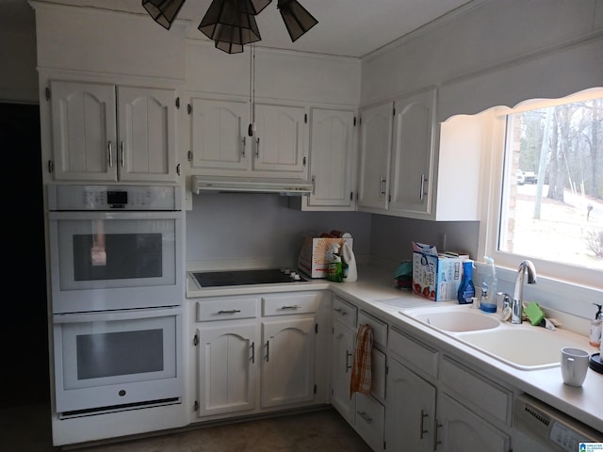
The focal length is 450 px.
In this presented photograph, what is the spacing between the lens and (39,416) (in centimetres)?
283

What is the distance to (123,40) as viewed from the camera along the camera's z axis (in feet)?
7.87

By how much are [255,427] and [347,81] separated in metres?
2.34

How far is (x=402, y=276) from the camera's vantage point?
2.77 meters

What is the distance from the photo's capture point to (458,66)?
2.26 m

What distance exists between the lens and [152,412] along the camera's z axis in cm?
260

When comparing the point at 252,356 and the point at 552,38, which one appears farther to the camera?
the point at 252,356

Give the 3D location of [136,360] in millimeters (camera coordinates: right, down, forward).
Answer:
(-926, 752, 2547)

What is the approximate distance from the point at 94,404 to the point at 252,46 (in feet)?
7.52

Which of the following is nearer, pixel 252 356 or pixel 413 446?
pixel 413 446

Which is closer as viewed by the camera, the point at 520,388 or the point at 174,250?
the point at 520,388

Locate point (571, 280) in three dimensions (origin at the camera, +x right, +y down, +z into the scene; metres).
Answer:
(1.19, 0.24, 2.01)

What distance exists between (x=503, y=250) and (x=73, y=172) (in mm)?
2309

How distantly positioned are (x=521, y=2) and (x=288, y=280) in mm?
1944

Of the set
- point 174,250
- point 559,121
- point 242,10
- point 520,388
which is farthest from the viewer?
point 174,250

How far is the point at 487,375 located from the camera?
5.31ft

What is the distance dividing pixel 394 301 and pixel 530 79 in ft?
4.09

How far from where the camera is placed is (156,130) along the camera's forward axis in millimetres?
2496

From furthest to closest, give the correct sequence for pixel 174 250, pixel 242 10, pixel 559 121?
pixel 174 250 > pixel 559 121 > pixel 242 10

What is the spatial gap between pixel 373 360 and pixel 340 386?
1.77 feet

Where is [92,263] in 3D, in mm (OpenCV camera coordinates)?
(-1113, 199, 2426)

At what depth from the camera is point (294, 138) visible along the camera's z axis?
304 centimetres

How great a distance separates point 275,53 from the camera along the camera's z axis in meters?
2.94
